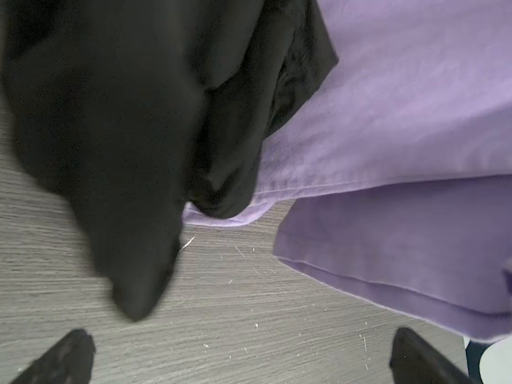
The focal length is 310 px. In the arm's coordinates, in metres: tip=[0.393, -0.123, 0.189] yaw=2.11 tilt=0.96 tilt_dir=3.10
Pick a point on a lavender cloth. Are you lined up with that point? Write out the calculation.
Lavender cloth: pixel (479, 20)
Spot straight below the gripper: (85, 307)
Error right in the image ≈ 0.099 m
Error up in the image ≈ 0.127 m
Image right, in the arm's axes = (cos(yaw), sin(yaw)) = (cos(2.11), sin(2.11)) = (-0.513, 0.858)
Image up, in the arm's axes = (-sin(yaw), cos(yaw)) = (-0.858, -0.513)
Move = error right × image right + error up × image up = 0.099 × (-0.513, 0.858) + 0.127 × (-0.858, -0.513) = (-0.160, 0.020) m
New position = tip + move = (0.393, -0.123) + (-0.160, 0.020) = (0.233, -0.103) m
Distance to move = √((-0.160)² + 0.020²) = 0.161 m
Lined up (within 0.02 m)? 0.161 ≥ 0.02, so no
